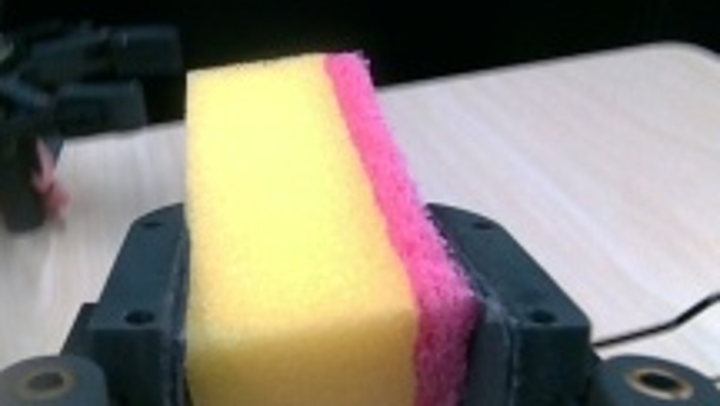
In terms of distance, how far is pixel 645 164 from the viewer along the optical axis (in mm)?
470

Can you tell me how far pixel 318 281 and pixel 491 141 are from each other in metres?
0.429

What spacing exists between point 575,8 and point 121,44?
2.395 feet

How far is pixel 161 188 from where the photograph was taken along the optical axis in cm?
45.0

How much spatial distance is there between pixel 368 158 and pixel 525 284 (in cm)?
3.2

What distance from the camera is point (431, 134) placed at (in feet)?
1.667

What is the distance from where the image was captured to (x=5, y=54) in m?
0.358

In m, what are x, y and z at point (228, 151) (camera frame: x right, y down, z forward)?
(-0.021, -0.008, 0.111)

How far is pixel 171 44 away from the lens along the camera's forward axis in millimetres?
394

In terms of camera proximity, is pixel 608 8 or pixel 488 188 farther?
pixel 608 8

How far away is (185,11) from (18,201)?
1.570 feet

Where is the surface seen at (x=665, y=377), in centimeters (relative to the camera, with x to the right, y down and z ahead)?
(2.9, 1.7, 7.5)

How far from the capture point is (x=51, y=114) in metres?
0.320

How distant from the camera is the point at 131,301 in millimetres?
75

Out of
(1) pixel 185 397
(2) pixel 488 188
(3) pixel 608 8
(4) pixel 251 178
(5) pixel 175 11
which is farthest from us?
(3) pixel 608 8

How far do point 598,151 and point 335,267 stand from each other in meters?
0.430

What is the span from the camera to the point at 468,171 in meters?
0.464

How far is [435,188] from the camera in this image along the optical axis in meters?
0.449

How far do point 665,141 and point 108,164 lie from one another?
362mm

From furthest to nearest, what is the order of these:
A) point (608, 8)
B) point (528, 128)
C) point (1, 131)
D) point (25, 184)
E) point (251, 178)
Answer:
point (608, 8) → point (528, 128) → point (25, 184) → point (1, 131) → point (251, 178)

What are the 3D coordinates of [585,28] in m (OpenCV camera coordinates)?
(0.286, -0.227, 0.999)

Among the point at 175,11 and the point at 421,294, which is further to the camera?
the point at 175,11
